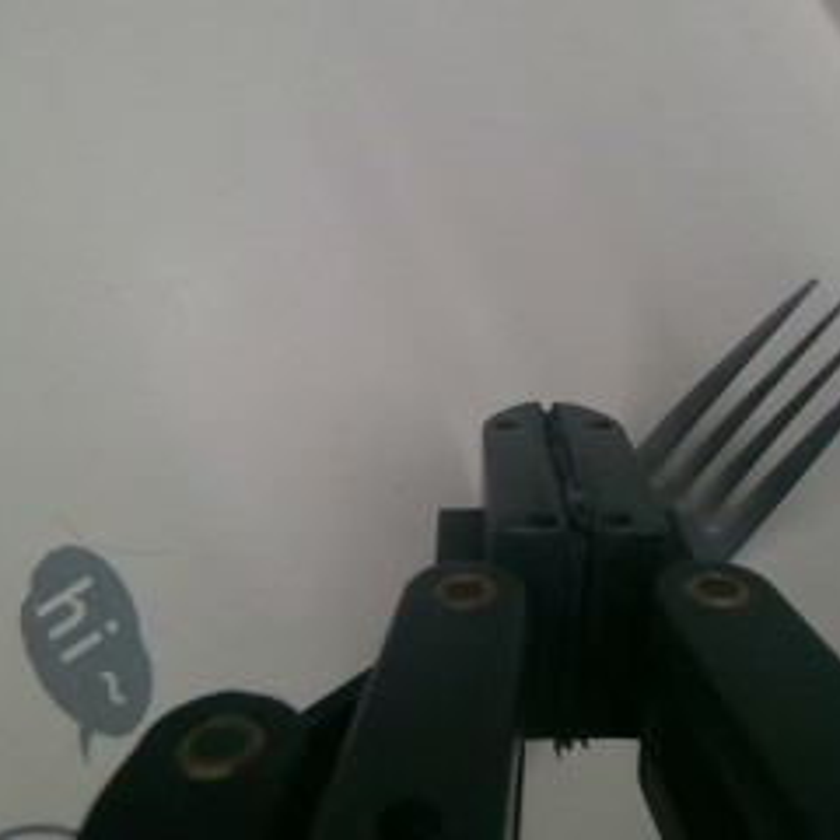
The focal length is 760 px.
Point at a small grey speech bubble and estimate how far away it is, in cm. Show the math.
Position in the image: (78, 617)
Opposite edges: (43, 565), (134, 723)
Span in pixels = √((134 - 43)² + (723 - 565)²) = 182 px
Actual span ≈ 3.1 cm
Distance = focal length × actual span / span in pixels = 760 × 3.1 / 182 = 12.9 cm
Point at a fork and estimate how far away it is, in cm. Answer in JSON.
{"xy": [691, 488], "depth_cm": 12.5}
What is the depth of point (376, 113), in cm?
14.9
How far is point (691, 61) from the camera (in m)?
0.152
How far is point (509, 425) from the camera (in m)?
0.097
